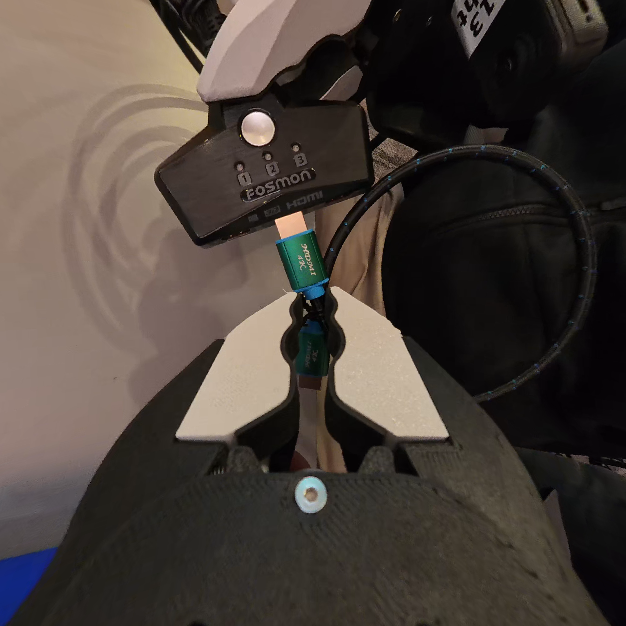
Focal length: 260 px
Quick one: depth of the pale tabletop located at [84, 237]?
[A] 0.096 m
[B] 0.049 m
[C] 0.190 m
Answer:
C
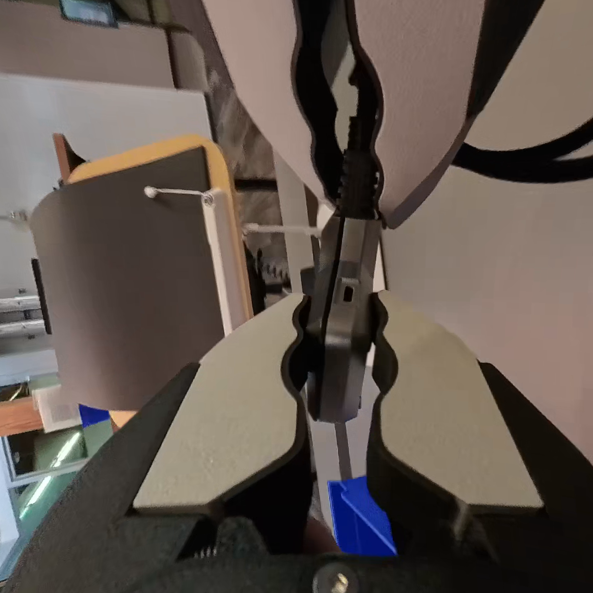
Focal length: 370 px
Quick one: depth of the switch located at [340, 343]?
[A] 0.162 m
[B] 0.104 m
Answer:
B
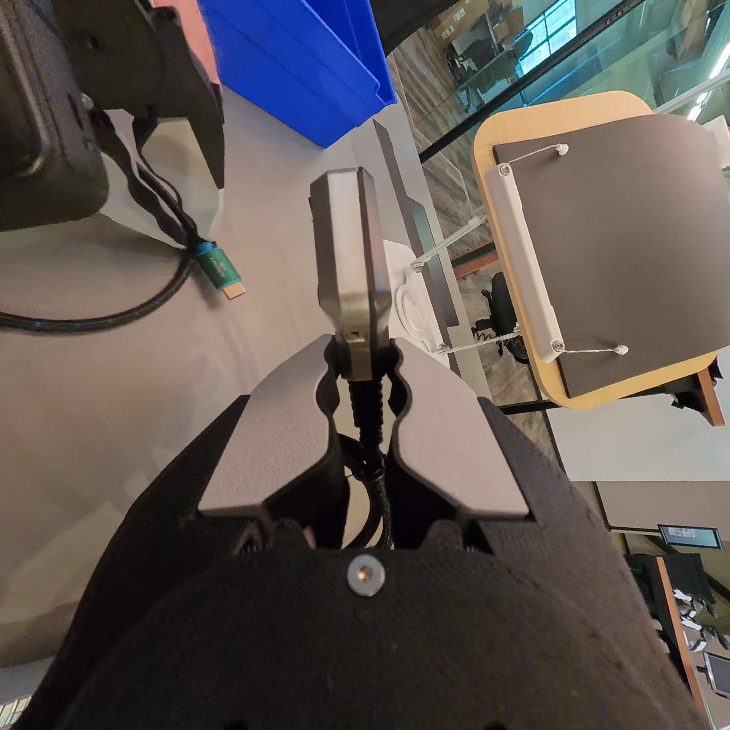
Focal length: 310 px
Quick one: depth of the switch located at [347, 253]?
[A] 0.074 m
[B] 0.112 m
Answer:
A
